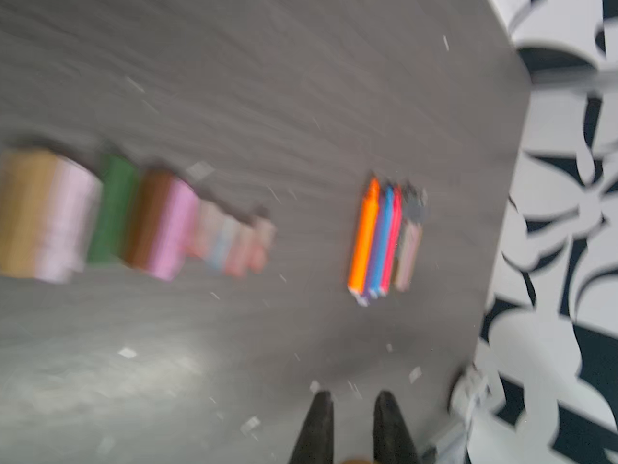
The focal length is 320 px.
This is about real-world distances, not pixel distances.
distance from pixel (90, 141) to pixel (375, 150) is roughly 24.8 centimetres
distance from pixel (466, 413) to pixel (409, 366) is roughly 23.2 centimetres
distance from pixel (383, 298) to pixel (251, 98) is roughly 27.7 centimetres
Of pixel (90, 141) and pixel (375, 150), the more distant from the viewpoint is pixel (375, 150).
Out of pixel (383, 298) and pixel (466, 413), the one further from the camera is pixel (466, 413).
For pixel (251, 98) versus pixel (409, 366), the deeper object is pixel (409, 366).
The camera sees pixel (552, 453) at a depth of 62.2 centimetres.
